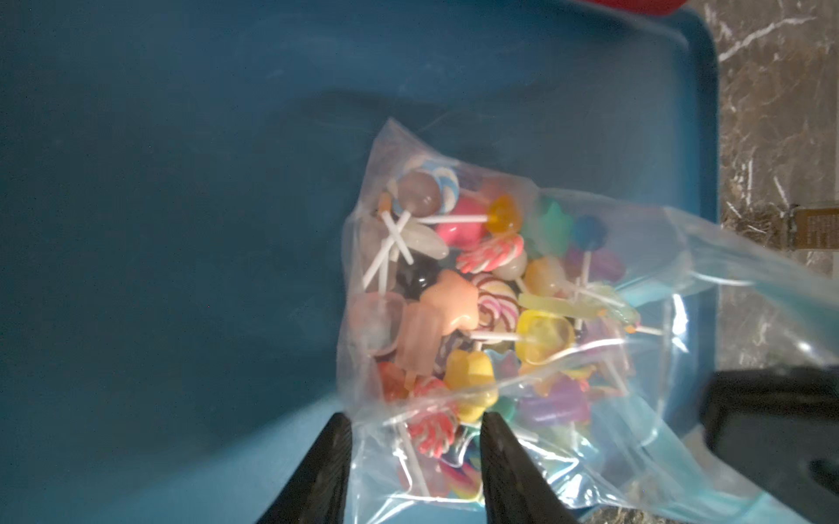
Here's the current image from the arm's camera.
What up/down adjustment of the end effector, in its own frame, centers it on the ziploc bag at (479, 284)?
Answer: up: 32 mm
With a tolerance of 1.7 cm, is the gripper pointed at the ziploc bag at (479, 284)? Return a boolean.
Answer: false
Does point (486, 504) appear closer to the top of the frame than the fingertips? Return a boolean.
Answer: false
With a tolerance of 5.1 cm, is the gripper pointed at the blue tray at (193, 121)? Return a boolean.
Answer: false
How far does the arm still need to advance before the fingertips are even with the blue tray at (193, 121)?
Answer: approximately 34 mm
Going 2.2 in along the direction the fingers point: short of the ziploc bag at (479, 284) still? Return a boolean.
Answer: false
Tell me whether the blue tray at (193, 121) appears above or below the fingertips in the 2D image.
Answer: above
